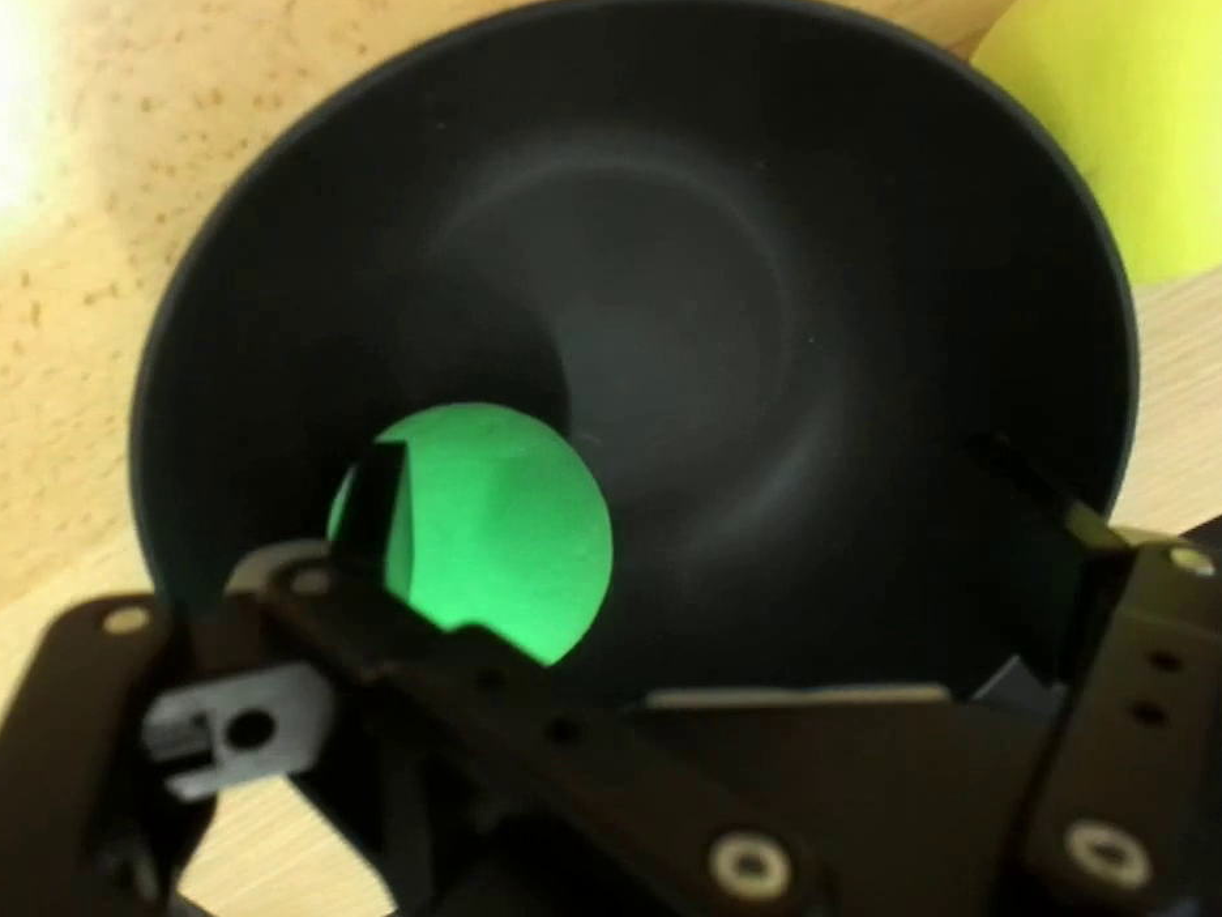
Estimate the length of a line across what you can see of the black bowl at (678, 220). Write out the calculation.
Physical span: about 15.0 cm
Edges: (198, 239), (1129, 438)
Span in the image = sqrt((1129 - 198)^2 + (438 - 239)^2) = 952 px
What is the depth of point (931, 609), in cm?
19.6
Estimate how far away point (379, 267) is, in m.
0.194
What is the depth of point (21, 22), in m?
0.178
